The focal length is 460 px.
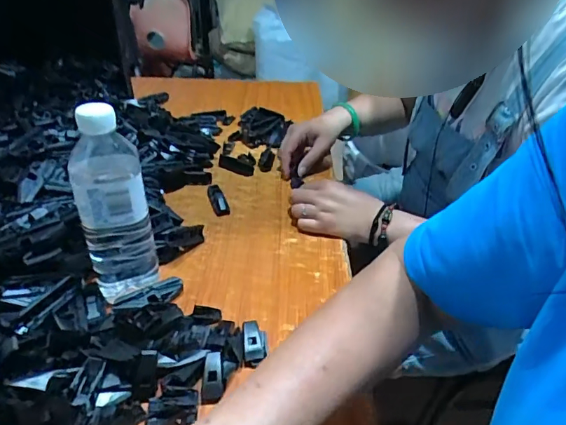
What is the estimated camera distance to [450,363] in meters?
0.641

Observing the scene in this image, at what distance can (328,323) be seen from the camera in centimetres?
33.7

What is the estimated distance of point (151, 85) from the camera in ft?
4.204

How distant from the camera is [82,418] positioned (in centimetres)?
38.7

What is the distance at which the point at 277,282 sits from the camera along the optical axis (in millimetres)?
555

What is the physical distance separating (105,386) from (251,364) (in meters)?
0.124

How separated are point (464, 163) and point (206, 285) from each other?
38.6cm

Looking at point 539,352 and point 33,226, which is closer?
point 539,352

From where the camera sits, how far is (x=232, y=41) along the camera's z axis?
108.78 inches

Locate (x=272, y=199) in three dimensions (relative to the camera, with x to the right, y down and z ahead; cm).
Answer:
(-1.5, -2.0, 70.7)

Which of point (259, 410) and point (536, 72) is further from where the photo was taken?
point (536, 72)

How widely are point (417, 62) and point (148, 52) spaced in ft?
7.121

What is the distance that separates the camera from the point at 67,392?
0.398 m

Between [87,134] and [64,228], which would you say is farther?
[64,228]

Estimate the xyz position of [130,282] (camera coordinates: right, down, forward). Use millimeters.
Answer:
(-164, 76, 527)

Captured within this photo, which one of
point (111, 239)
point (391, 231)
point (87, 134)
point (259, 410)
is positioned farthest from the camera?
point (391, 231)

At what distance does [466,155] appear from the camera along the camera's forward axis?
624mm

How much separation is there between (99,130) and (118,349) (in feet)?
0.649

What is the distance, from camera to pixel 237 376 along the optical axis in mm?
441

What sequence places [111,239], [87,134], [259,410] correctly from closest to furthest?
[259,410] → [87,134] → [111,239]

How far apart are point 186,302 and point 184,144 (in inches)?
13.82

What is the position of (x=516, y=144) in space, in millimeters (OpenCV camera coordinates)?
(294, -85, 539)

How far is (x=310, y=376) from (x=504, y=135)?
0.400 m
